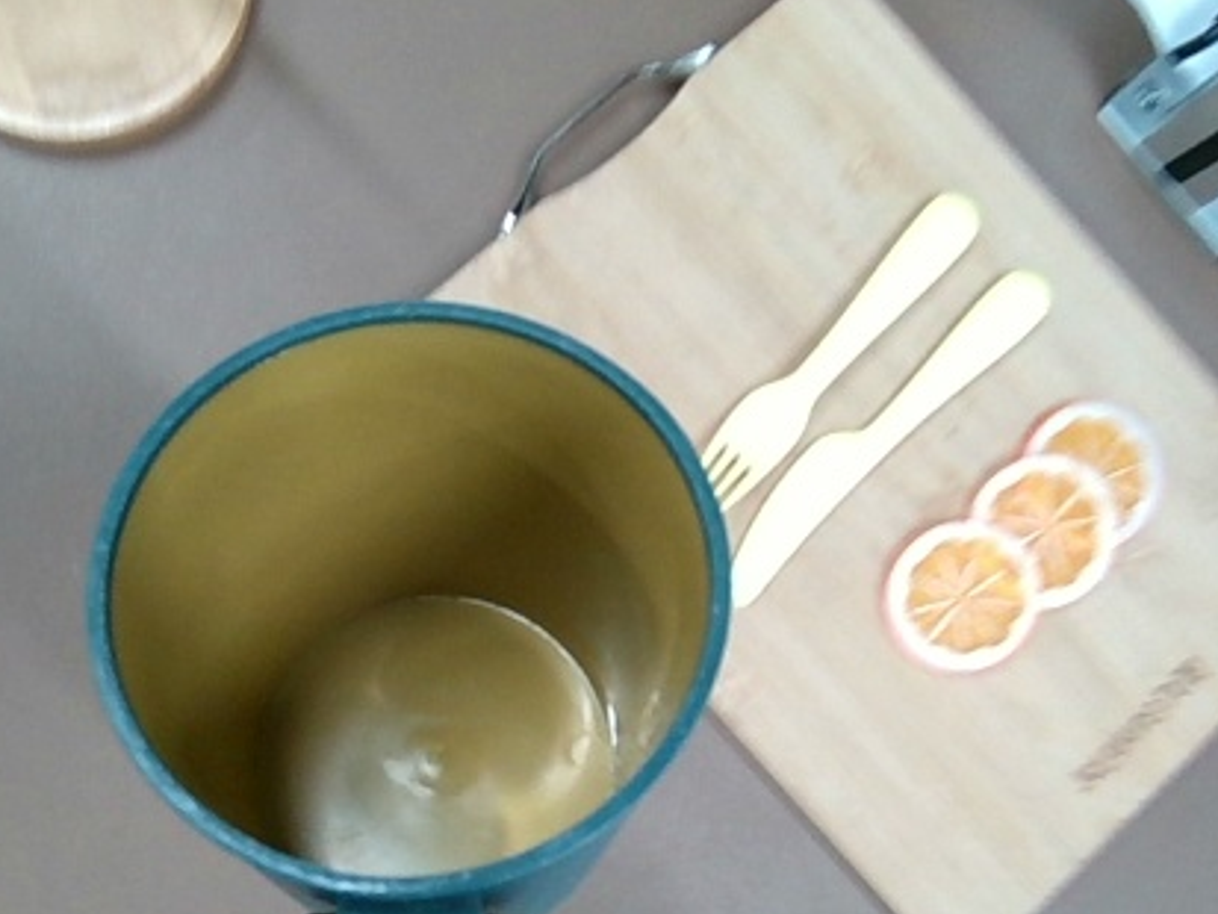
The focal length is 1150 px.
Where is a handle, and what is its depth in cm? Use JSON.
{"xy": [933, 243], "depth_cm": 44.1}
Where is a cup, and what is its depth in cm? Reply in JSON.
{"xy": [408, 561], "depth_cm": 20.1}
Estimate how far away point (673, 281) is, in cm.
43.7
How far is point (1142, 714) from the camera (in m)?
0.447
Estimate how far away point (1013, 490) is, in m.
0.441
